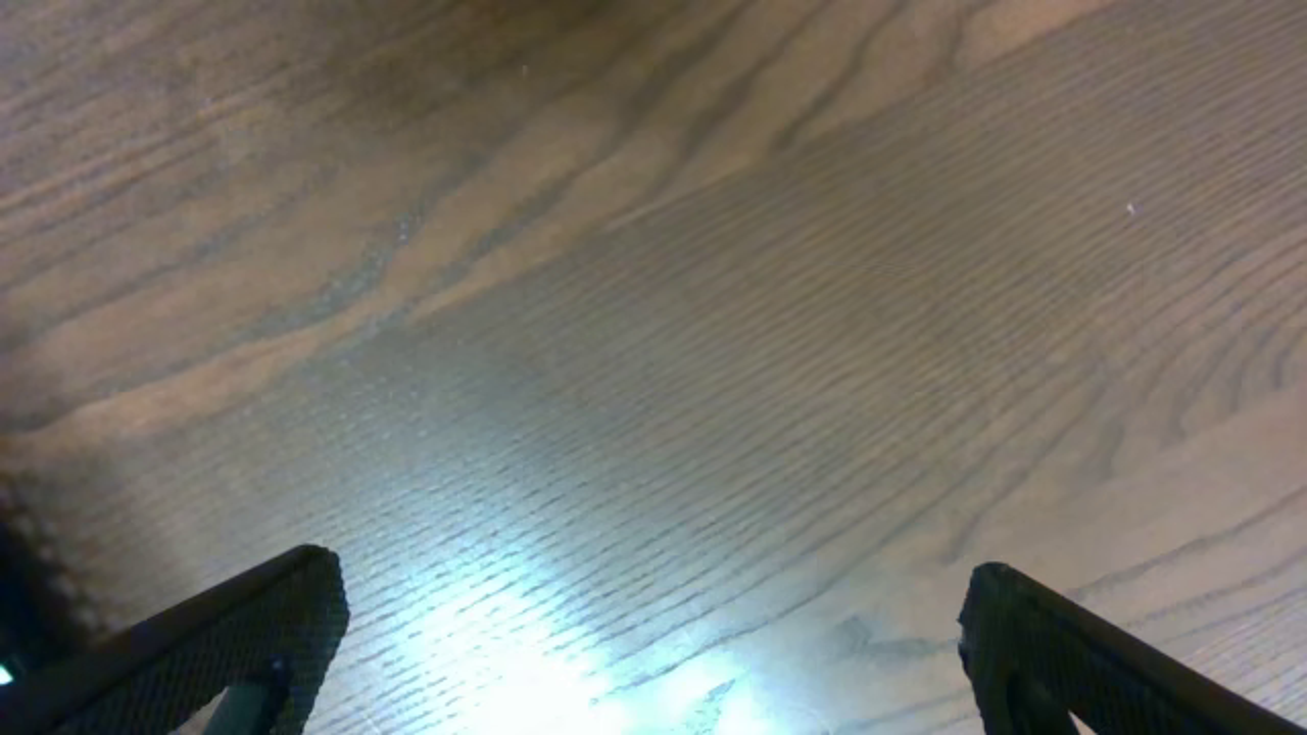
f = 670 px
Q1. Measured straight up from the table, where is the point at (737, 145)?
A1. 0.0 cm

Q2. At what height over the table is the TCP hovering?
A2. 15.0 cm

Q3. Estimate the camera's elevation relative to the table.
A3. 23.8 cm

